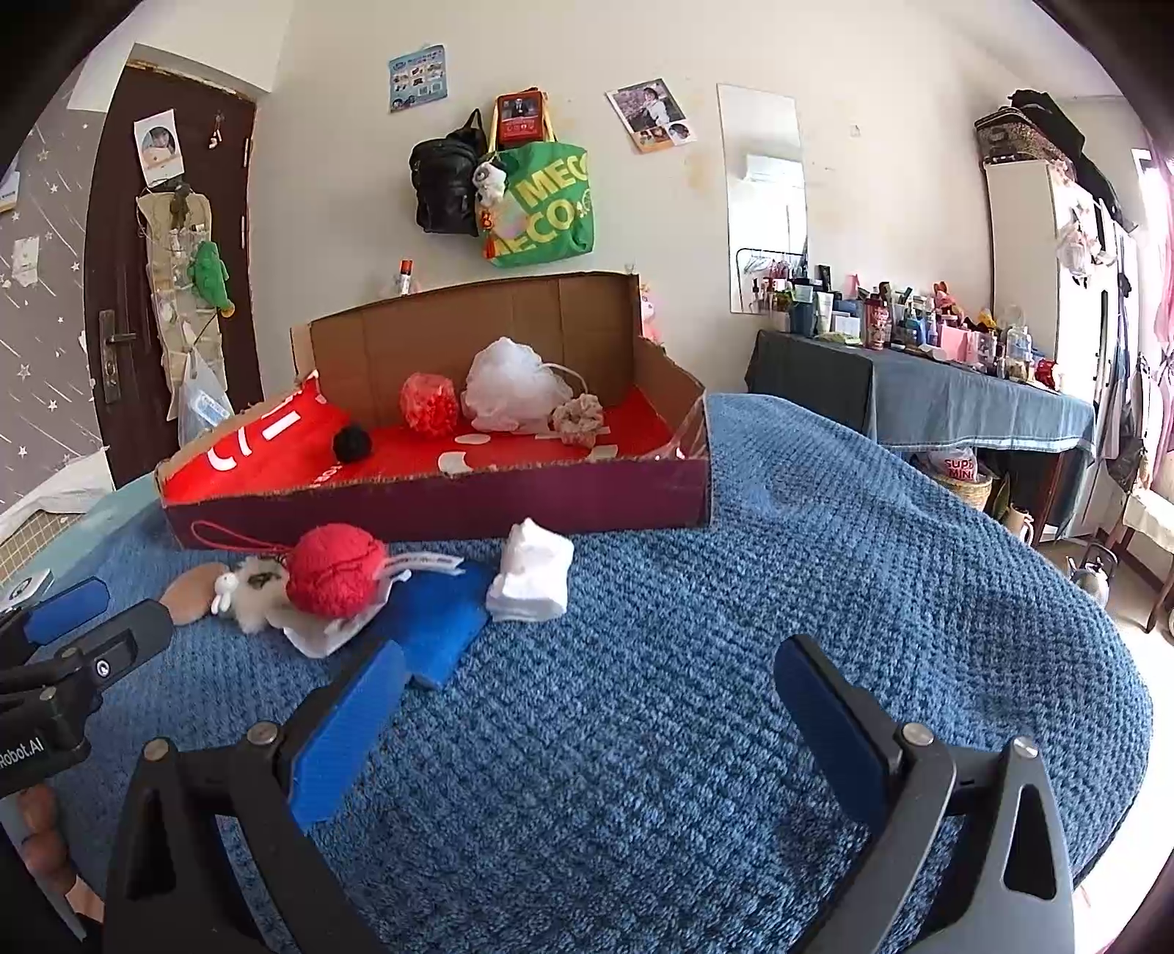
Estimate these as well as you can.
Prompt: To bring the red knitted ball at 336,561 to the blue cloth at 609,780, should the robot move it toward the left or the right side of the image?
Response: right

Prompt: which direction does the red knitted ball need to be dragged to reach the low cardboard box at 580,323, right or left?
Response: right

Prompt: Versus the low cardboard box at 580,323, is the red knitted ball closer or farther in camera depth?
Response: closer

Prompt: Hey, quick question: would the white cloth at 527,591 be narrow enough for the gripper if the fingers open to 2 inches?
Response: yes

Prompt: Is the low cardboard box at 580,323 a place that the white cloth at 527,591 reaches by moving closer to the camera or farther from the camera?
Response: farther

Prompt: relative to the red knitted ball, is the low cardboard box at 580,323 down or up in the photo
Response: up

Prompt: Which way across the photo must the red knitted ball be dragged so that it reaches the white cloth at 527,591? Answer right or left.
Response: right

